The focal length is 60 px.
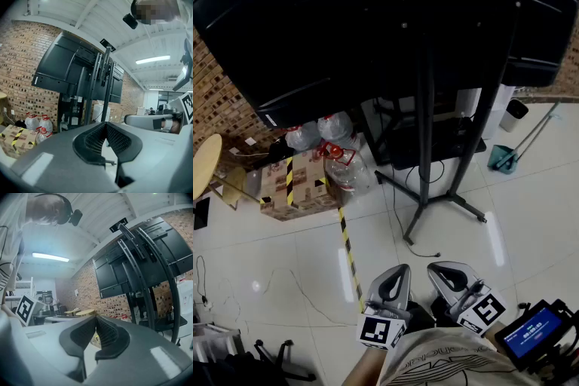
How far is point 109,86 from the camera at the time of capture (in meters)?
0.607

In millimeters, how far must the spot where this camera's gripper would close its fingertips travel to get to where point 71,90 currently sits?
486

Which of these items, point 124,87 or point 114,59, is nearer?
point 114,59

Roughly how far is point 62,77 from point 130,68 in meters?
2.799

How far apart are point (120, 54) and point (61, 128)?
99.03 inches

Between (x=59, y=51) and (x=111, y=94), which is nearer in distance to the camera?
(x=59, y=51)

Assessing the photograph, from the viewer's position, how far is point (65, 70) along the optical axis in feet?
1.564

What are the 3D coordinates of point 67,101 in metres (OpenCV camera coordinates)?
(-0.419, 0.068, 0.784)

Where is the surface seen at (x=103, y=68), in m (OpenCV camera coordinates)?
(0.068, -0.314, 0.588)

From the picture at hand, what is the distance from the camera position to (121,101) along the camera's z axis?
2.022 m

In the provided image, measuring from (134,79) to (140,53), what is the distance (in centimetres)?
155.1

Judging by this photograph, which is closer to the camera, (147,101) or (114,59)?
(114,59)

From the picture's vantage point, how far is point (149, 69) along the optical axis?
5.194 ft

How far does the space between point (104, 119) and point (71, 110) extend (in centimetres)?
50.8

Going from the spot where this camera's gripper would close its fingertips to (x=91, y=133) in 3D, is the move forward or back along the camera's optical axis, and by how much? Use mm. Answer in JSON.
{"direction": "back", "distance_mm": 37}

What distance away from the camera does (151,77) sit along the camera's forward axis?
82.20 inches

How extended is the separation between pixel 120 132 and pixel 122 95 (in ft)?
7.170

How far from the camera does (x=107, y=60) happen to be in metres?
0.615

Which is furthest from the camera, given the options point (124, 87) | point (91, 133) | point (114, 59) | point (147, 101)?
point (147, 101)

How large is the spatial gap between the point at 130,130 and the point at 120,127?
1.6 cm

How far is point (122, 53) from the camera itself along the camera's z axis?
151.3 cm

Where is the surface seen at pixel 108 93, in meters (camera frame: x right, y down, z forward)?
(0.132, -0.035, 0.604)

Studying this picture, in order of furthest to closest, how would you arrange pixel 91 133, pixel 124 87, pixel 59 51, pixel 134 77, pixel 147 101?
pixel 147 101
pixel 134 77
pixel 124 87
pixel 59 51
pixel 91 133

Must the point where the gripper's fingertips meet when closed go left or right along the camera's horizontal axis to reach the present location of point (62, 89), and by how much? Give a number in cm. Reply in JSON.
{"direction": "left", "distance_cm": 31.5}

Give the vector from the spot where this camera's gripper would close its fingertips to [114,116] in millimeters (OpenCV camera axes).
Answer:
(601, 690, 1784)

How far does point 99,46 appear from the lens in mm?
1327

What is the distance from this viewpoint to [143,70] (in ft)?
6.001
